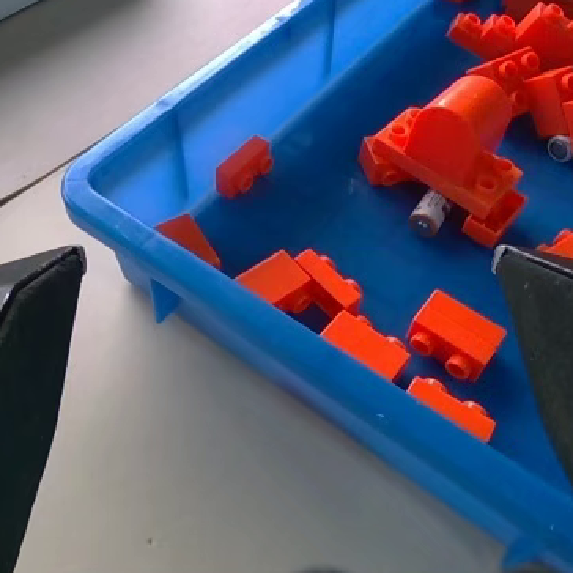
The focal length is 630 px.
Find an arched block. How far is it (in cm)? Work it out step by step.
Location: (455, 137)
Endpoints: (427, 166), (496, 82)
Span in pixels = √((496 - 427)² + (166 - 82)²) = 109 px
Actual span ≈ 4.3 cm
Distance from the camera = focal length · actual span / span in pixels = 630 · 4.3 / 109 = 24.9 cm
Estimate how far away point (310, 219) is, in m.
0.275
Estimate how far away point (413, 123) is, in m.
0.258
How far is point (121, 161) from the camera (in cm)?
22.6
